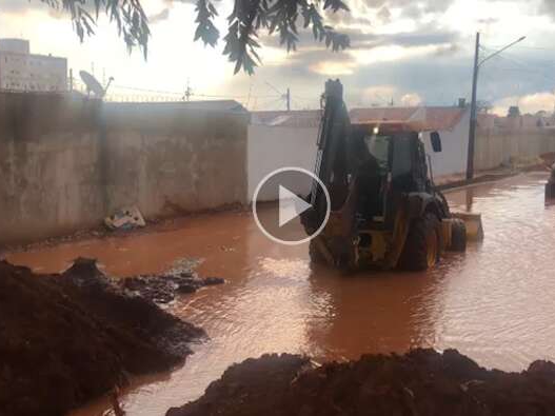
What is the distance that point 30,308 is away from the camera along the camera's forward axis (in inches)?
239

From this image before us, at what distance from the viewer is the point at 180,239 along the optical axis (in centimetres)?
1415

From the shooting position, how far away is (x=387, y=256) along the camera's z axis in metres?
10.6

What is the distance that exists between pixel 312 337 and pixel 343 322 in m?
0.69

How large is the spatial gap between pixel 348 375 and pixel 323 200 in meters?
5.69

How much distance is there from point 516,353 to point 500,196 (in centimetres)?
1827

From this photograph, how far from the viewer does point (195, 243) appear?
1366cm

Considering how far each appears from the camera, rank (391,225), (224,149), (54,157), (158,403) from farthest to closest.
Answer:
(224,149)
(54,157)
(391,225)
(158,403)

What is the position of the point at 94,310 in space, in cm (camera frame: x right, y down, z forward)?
(-193, 108, 722)

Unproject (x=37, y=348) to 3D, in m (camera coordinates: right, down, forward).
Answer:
(-1.97, 1.15, 5.63)

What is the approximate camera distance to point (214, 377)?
643cm

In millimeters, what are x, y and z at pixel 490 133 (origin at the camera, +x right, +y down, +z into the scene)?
(12406, -4361, 39405)

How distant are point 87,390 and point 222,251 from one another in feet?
23.7

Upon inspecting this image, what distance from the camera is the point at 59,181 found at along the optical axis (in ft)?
44.9

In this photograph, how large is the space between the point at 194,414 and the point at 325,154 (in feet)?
19.4

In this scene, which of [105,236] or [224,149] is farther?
[224,149]

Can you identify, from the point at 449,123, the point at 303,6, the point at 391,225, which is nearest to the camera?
the point at 303,6

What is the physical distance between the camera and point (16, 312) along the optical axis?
5.93 metres

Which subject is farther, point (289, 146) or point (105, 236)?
point (289, 146)

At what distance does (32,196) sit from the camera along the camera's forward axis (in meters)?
13.0

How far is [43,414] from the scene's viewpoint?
5.41m

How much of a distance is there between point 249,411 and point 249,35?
2506mm

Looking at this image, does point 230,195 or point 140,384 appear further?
point 230,195
